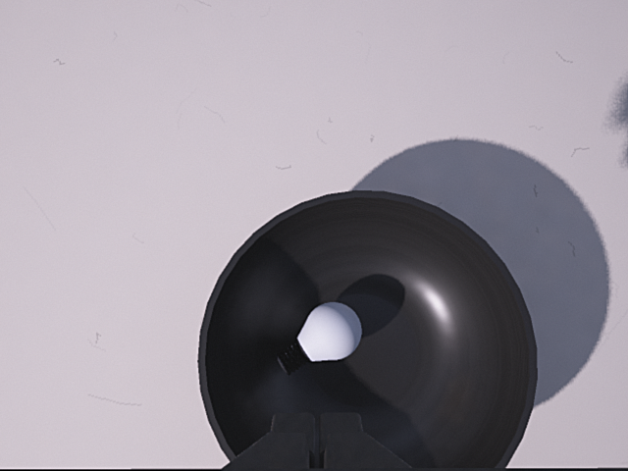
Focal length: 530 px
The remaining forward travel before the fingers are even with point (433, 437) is 4.0 inches.
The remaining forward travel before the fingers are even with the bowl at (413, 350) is 4.9 inches.
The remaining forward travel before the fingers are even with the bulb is 4.1 inches.
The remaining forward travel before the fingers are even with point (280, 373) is 4.7 inches.
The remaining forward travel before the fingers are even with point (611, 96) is 6.6 inches.
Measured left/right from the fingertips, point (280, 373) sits 0.7 inches to the left.
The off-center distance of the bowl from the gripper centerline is 1.8 inches to the right.
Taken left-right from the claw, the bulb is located 0.1 inches to the right.
